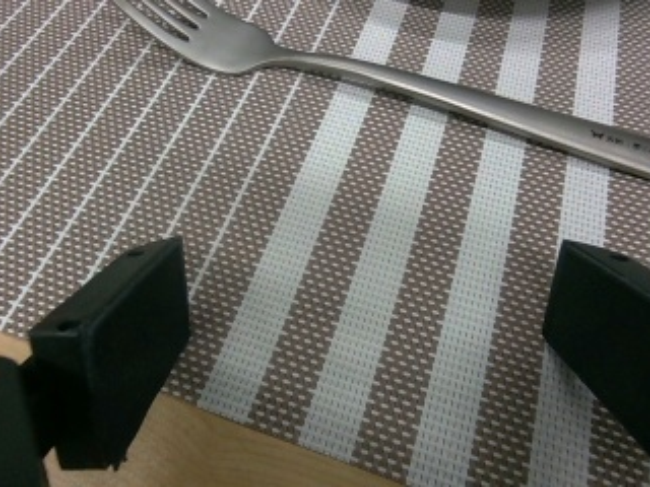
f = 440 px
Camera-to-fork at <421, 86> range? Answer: 0.126 meters.
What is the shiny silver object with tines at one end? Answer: It is a metal fork.
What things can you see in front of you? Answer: A fork, a striped placemat and a wooden surface
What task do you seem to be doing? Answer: You seem to be setting or clearing a table, perhaps by placing or picking up the cutlery.
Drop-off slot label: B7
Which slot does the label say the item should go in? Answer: Slot B7
